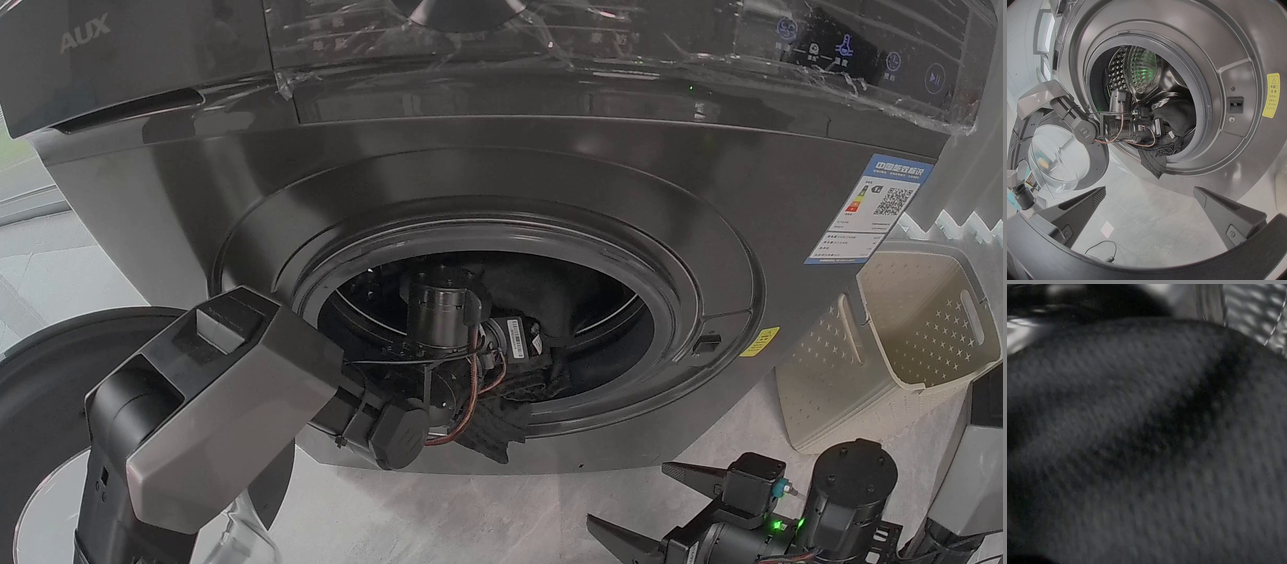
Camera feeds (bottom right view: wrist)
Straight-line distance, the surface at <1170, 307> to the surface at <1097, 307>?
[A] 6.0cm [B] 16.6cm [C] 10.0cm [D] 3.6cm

A

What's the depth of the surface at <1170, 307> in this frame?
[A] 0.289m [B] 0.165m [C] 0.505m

B

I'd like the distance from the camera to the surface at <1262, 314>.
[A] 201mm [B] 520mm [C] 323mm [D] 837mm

A

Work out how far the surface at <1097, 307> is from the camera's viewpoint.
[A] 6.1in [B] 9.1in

A

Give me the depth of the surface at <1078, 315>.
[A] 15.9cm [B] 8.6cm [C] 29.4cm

A

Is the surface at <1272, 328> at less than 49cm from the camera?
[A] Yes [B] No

A

